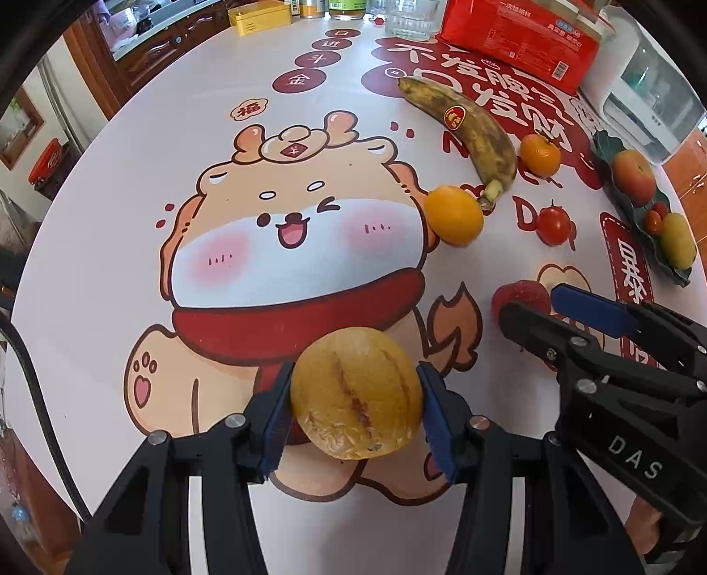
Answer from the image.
> How far is it from the spot at pixel (551, 425) over to the spot at pixel (440, 267)? (in cm)
about 12.5 centimetres
> Depth reading at the spot at pixel (283, 198)? (in cm)
about 16.7 centimetres
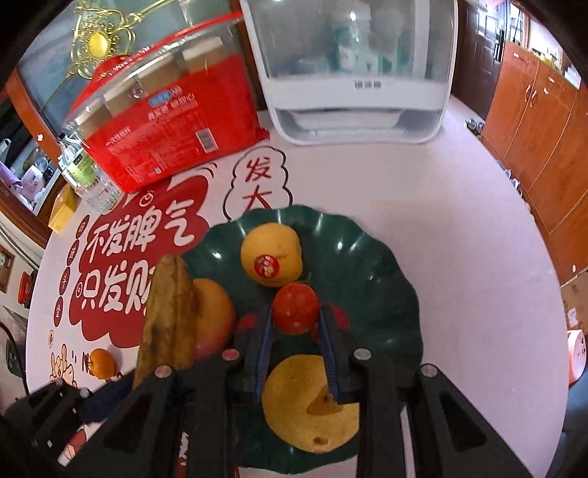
> How far is it from the spot at pixel (255, 368) over to the spot at pixel (139, 322)? (in cm)
about 22.4 centimetres
> Depth reading at the spot at pixel (375, 249)? (in cm)
about 18.4 centimetres
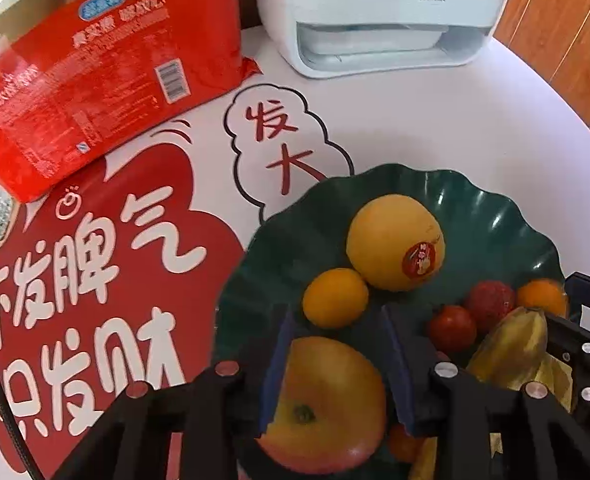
> How far is it from the spot at pixel (196, 292) over to the spot at pixel (287, 419)? (in cm)
about 10.8 centimetres
> Depth reading at the spot at pixel (287, 419)? (in cm)
about 11.1 centimetres
